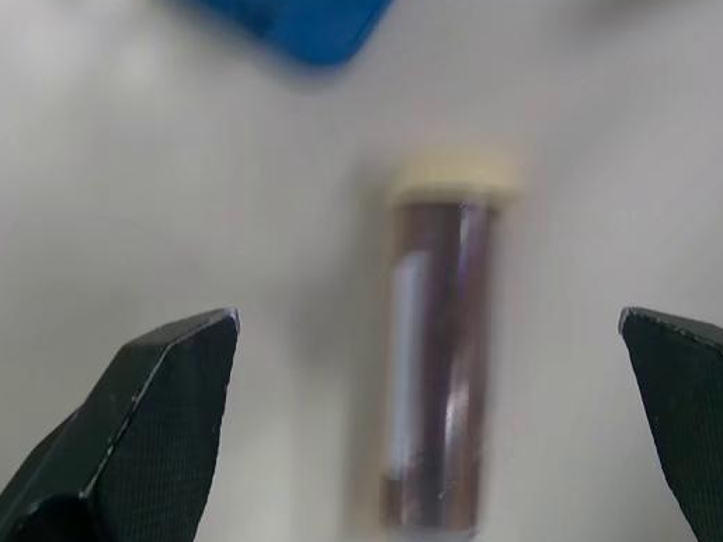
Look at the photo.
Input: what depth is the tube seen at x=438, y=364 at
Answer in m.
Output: 0.147 m
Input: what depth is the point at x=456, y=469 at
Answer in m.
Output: 0.145 m
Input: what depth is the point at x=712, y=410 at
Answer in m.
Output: 0.073 m
